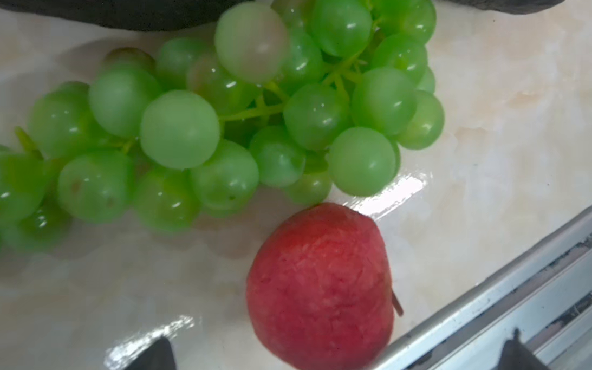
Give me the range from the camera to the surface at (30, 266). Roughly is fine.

5 in

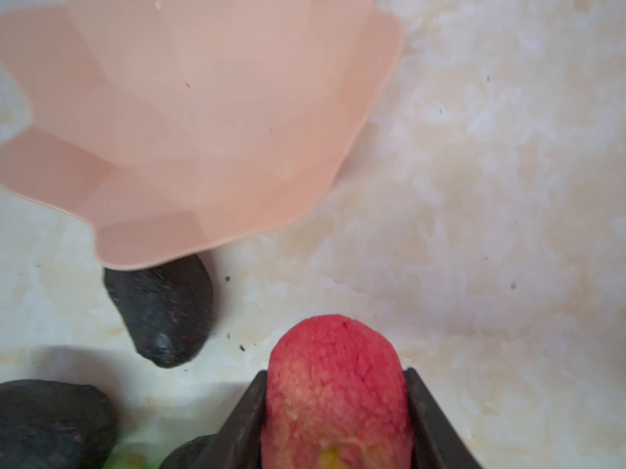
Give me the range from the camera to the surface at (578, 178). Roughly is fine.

7 in

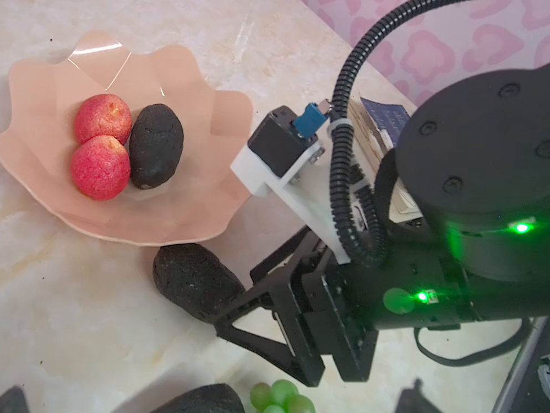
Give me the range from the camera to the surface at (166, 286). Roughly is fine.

12 in

